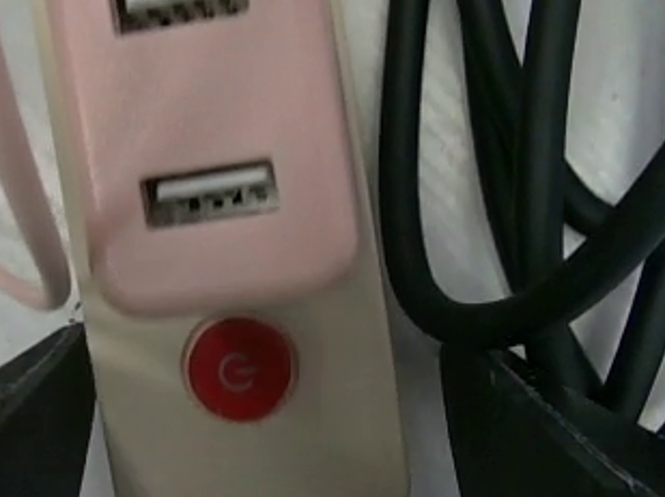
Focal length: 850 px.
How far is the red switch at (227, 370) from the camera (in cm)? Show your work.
Actual size ≈ 1.6 cm
Opposite edges: (186, 370), (295, 370)
Size in the image = 295 - 186 = 109 px
Distance = focal length × actual size / size in the image = 850 × 1.6 / 109 = 12.5 cm
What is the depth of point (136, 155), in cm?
8.2
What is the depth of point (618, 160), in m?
0.148
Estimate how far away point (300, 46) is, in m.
0.080
